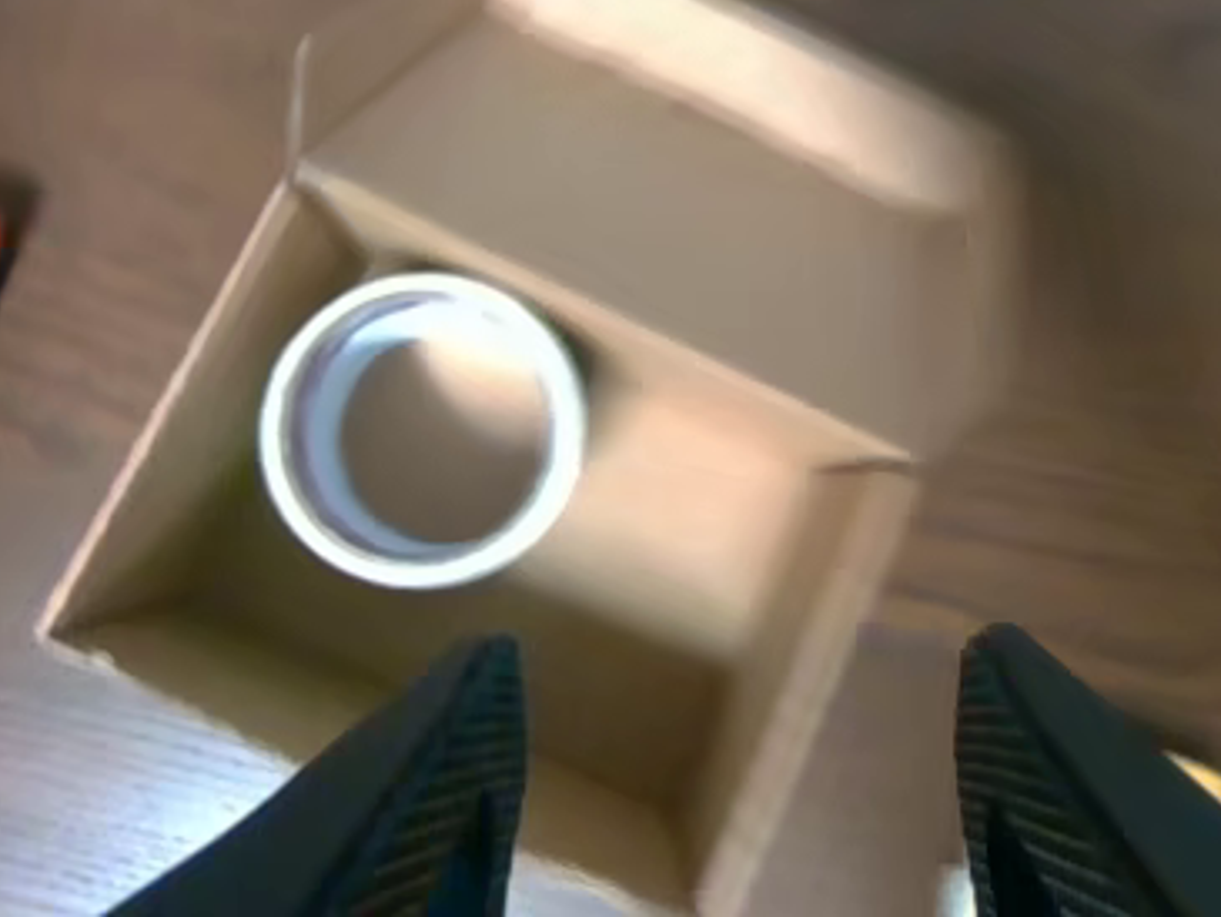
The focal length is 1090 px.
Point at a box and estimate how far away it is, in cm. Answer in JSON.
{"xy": [583, 135], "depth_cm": 36.8}
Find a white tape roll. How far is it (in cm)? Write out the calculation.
Pixel: (409, 309)
Edge pixels: (259, 431), (583, 431)
Apparent size = 583 - 259 = 324 px
Real size ~ 9.1 cm
Depth = focal length * real size / apparent size = 1090 * 9.1 / 324 = 30.6 cm
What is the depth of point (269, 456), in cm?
30.2
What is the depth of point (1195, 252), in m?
0.44
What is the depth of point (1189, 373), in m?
0.43
